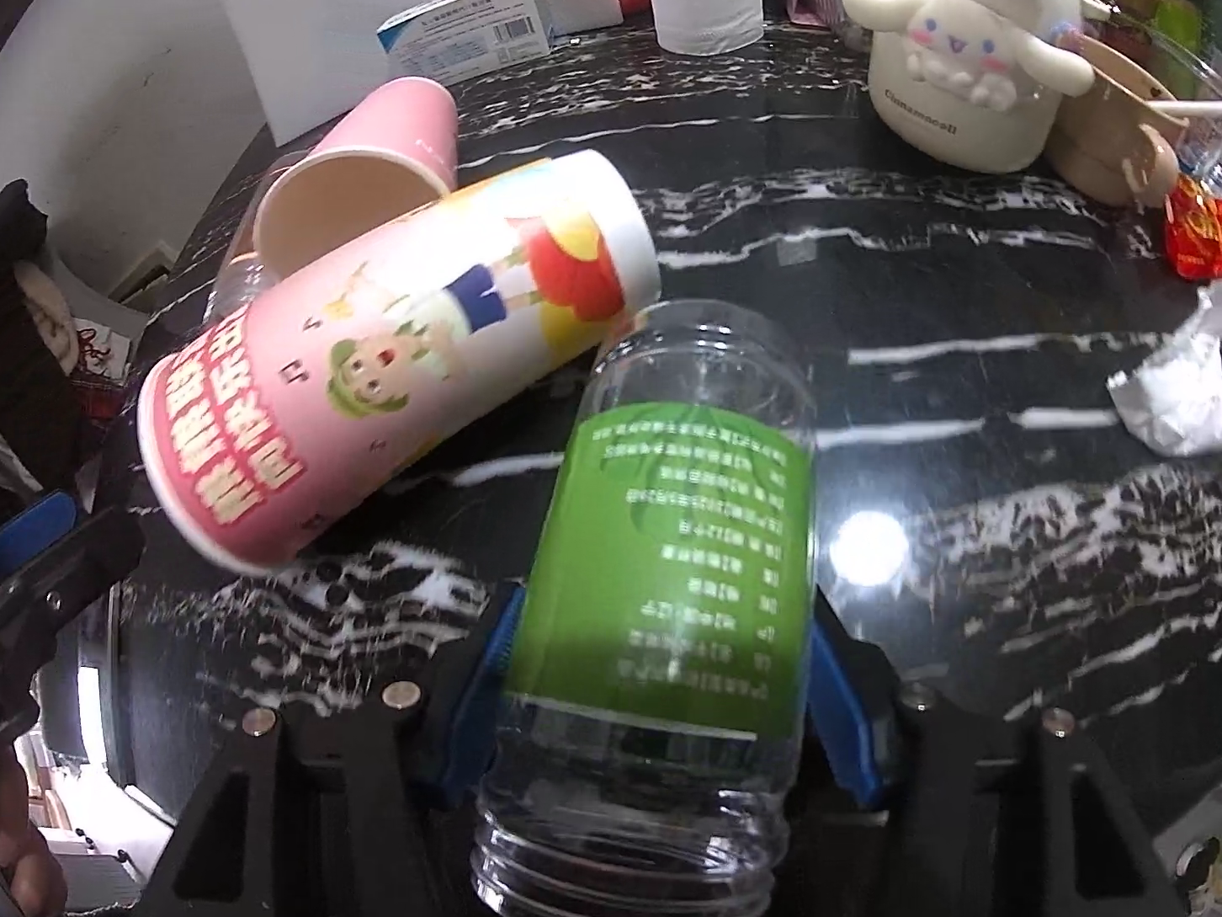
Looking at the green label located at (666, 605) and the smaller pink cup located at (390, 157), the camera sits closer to the green label.
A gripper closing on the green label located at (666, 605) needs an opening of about 5.0 cm.
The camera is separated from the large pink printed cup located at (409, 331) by 12.0 cm.
